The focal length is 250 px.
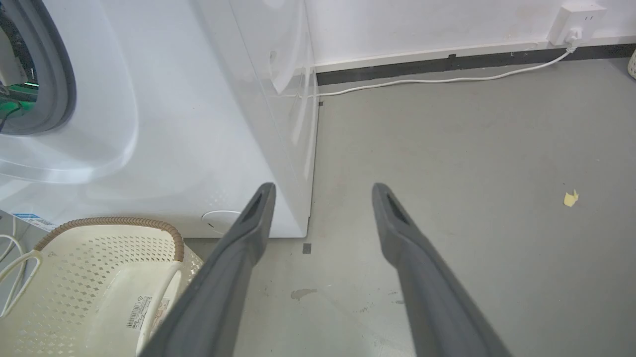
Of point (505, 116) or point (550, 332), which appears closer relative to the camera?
point (550, 332)

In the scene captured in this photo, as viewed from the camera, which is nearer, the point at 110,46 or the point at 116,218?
the point at 110,46

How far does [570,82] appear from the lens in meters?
0.595

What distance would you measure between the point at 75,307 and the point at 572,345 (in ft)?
2.664

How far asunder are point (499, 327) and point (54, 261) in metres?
0.735

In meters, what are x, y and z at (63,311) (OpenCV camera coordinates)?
(-0.450, 0.243, 0.410)

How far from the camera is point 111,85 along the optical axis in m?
0.227

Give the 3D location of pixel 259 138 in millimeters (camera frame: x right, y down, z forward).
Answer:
(-58, -40, 251)

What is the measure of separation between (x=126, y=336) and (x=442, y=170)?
27.05 inches

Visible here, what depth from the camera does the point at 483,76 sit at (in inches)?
25.82

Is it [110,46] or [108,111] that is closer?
[110,46]

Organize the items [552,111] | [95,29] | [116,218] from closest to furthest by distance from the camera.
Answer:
[95,29] < [116,218] < [552,111]

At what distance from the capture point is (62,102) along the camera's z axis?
249mm

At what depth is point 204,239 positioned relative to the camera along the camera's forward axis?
50.7 centimetres

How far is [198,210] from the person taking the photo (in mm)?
382

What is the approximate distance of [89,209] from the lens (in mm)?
408

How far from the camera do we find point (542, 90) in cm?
59.6

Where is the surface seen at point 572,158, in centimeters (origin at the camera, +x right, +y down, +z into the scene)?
(52.9, -3.6, 47.7)

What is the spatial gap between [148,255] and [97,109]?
1.077 ft

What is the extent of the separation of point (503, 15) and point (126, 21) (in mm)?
785

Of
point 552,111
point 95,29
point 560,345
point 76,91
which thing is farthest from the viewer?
point 552,111

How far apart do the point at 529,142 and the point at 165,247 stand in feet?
2.542

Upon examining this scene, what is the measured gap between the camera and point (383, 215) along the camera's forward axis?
0.303 feet
